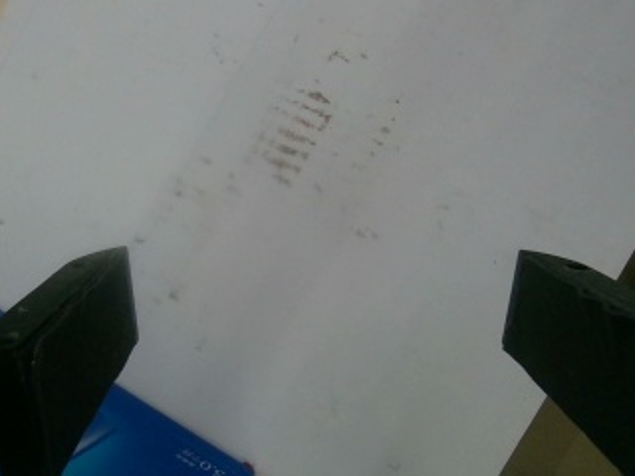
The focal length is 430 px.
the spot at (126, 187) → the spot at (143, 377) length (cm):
15
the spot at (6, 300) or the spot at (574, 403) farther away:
spot at (6, 300)
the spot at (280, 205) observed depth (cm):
32
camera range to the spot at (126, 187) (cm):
32
